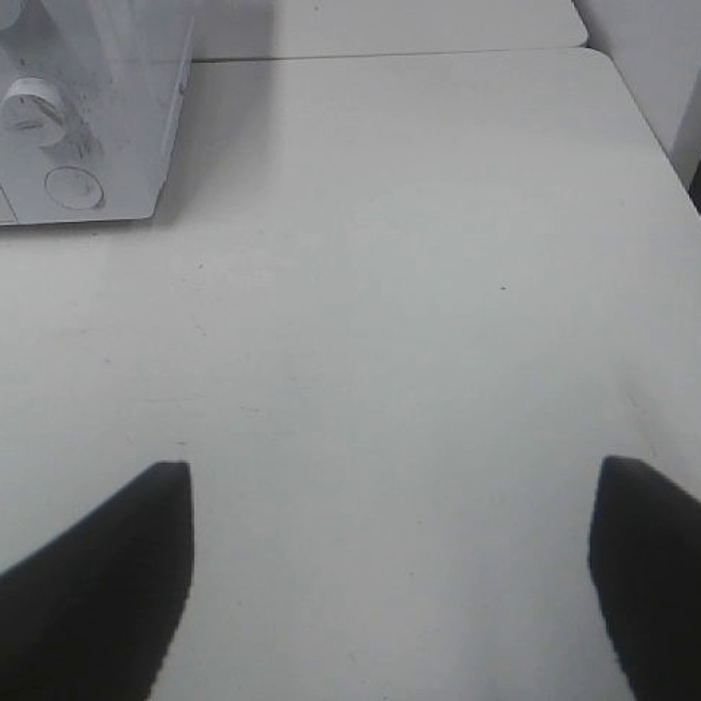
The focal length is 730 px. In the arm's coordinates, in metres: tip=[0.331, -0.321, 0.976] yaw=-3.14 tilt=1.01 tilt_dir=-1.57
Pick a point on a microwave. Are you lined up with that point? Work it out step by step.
Microwave: pixel (50, 119)
Where the gripper would land, going straight down: below the image
Gap right in the image ≈ -0.194 m
Gap up in the image ≈ 0.312 m
Image right, in the arm's axes = (cos(yaw), sin(yaw)) = (cos(-3.14), sin(-3.14)) = (-1.000, -0.002)
Image up, in the arm's axes = (-sin(yaw), cos(yaw)) = (0.002, -1.000)
Move = gap right × image right + gap up × image up = -0.194 × (-1.000, -0.002) + 0.312 × (0.002, -1.000) = (0.195, -0.312) m
Target = tip + move = (0.331, -0.321) + (0.195, -0.312) = (0.526, -0.633) m
Distance to move = √(0.195² + (-0.312)²) = 0.368 m
Lined up (within 0.02 m)? 0.368 ≥ 0.02, so no
